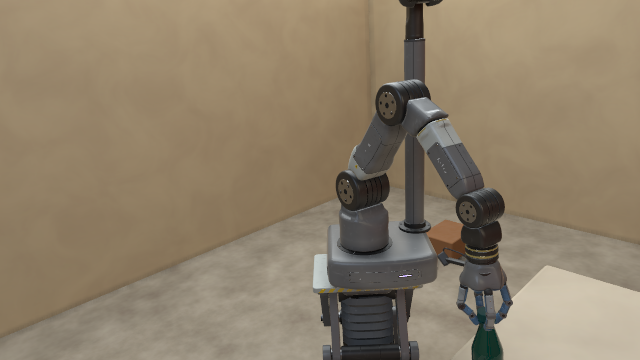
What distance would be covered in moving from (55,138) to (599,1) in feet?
11.861

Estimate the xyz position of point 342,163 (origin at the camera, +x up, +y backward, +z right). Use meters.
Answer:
(0.166, -4.550, 0.227)

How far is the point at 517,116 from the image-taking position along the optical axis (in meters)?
3.642

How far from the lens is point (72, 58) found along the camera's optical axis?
2.701m

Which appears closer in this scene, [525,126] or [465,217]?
[465,217]

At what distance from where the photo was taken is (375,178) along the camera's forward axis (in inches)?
43.81

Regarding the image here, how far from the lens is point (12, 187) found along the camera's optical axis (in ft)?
8.548

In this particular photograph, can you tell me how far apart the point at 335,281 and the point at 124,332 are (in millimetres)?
2057

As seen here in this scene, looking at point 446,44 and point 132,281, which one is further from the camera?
point 446,44

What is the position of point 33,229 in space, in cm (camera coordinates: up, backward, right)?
(-29.8, -271.9, -172.5)

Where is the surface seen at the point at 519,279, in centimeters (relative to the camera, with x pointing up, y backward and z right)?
(-64.5, -292.8, 129.3)

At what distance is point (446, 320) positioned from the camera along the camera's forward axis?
257.5 cm

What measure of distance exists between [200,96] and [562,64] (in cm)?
266.6

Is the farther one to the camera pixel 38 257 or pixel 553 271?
pixel 38 257

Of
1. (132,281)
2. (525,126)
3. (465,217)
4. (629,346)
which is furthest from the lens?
(525,126)

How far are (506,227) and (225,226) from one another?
2.289 metres

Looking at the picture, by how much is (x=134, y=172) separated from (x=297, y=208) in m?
1.585

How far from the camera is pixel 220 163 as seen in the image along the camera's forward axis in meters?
3.551

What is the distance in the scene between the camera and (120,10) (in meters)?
2.840

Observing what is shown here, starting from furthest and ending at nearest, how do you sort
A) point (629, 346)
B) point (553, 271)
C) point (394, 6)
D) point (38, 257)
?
point (394, 6) → point (38, 257) → point (553, 271) → point (629, 346)

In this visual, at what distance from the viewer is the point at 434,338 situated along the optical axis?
95.86 inches

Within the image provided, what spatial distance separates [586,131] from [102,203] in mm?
3439

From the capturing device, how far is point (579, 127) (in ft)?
10.942
